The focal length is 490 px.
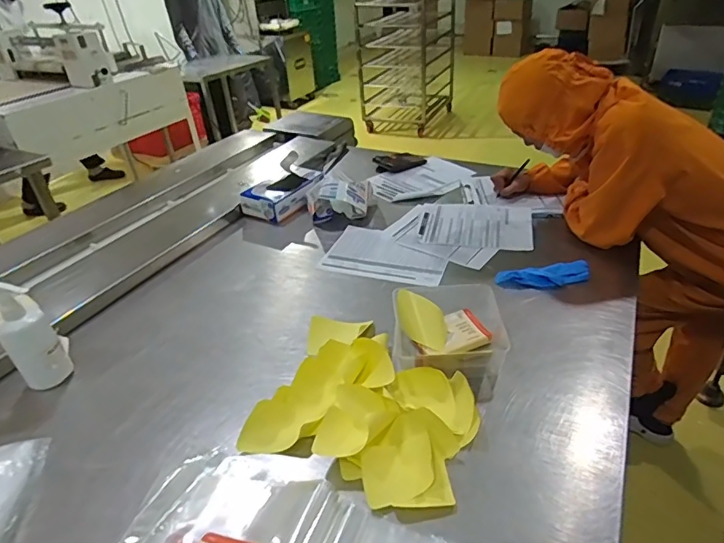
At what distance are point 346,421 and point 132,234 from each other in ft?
2.963

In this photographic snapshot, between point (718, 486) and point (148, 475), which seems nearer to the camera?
point (148, 475)

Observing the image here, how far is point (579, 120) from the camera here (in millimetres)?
1031

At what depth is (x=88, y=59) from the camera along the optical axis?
230.6 centimetres

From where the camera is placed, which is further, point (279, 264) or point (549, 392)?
point (279, 264)

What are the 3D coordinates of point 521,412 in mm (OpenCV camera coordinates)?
(252, 222, 754)

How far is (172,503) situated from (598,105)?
3.449ft

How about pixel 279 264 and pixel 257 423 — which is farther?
pixel 279 264

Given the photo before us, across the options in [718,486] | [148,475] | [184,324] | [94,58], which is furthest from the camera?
[94,58]

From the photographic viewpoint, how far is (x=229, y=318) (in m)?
1.074

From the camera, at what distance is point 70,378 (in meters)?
0.909

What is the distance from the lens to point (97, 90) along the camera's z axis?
2.365 m

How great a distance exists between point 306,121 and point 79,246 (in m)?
0.957

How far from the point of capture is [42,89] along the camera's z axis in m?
2.356

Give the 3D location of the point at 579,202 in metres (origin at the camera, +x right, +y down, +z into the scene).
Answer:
(0.518, -0.164, 1.128)

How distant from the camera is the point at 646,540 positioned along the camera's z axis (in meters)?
1.337

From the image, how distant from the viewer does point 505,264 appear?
3.651ft

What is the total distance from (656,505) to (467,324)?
3.380ft

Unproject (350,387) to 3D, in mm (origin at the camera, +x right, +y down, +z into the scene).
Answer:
(-16, 182, 772)

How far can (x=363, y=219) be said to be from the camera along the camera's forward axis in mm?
1320

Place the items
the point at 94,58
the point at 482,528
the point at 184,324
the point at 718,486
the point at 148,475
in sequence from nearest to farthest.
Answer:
the point at 482,528, the point at 148,475, the point at 184,324, the point at 718,486, the point at 94,58

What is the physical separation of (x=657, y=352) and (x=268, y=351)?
46.17 inches

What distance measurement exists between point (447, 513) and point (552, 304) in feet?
1.640
